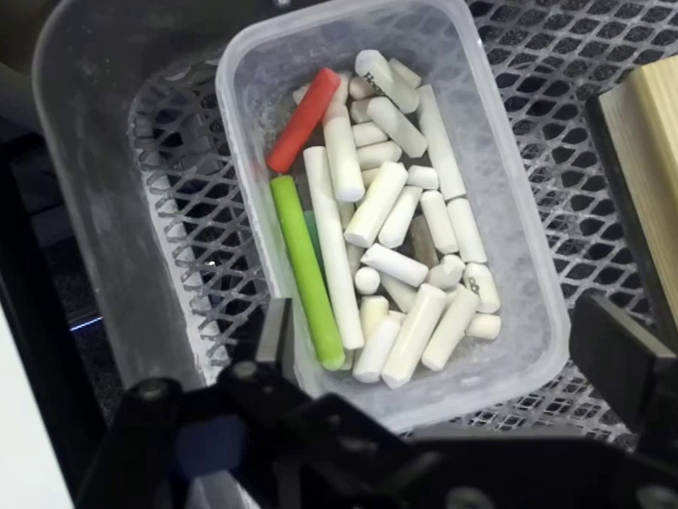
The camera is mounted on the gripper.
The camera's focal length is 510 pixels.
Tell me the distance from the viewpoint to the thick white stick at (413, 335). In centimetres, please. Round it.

19 centimetres

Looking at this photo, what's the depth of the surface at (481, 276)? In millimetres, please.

204 millimetres

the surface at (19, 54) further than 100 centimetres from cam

no

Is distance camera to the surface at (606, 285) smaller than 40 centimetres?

yes

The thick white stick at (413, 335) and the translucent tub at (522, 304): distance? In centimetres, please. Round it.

4 centimetres

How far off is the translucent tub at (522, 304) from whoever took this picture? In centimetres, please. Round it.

19 centimetres

